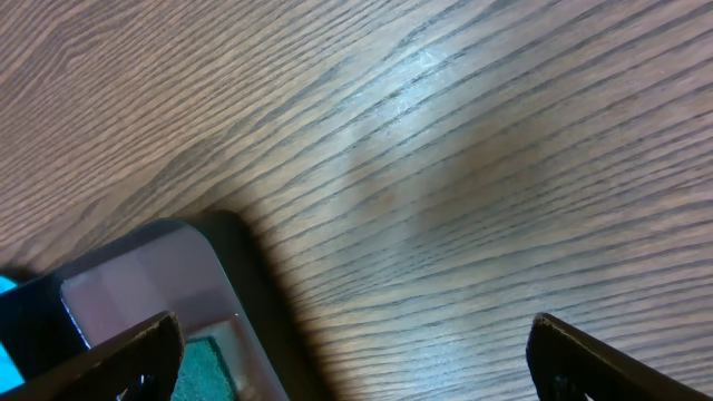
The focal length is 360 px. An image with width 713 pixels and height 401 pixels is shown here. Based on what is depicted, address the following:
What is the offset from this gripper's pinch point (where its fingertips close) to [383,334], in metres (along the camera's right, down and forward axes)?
(0.018, 0.046, 0.119)

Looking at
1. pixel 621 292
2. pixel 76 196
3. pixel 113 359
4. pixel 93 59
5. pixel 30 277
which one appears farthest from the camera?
pixel 30 277

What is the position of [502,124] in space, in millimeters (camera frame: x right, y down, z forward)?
(71, -36, 171)

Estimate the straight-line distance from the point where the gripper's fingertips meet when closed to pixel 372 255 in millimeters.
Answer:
109

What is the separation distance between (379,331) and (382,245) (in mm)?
54

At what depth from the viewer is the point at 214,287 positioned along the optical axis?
0.756ft

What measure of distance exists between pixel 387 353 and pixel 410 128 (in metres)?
0.133

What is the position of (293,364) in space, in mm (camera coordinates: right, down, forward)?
(-35, 97, 211)

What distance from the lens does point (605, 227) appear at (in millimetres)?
171

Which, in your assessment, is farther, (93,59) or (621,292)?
(93,59)

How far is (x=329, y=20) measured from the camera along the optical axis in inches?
7.07

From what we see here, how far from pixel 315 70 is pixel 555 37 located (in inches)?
4.43

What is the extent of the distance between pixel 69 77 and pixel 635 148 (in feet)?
1.036

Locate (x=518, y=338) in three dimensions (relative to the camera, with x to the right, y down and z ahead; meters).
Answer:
(0.090, 0.075, 0.195)

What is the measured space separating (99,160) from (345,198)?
16.7cm

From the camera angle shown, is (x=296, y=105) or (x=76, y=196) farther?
(x=76, y=196)

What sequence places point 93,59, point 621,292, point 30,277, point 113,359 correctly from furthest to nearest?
point 30,277, point 93,59, point 621,292, point 113,359

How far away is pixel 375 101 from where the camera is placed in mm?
183

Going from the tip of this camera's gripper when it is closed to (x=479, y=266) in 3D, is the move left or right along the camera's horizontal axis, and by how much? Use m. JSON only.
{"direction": "right", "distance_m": 0.067}

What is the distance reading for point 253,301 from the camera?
0.646 feet

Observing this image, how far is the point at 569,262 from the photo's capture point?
17.9cm

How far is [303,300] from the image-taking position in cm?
22.1

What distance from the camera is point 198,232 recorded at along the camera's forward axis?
180 mm

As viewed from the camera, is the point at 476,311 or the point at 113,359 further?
the point at 476,311

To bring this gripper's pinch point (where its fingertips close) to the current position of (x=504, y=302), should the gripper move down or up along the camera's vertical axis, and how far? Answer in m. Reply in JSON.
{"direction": "down", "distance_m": 0.020}

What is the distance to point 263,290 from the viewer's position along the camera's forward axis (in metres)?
0.211
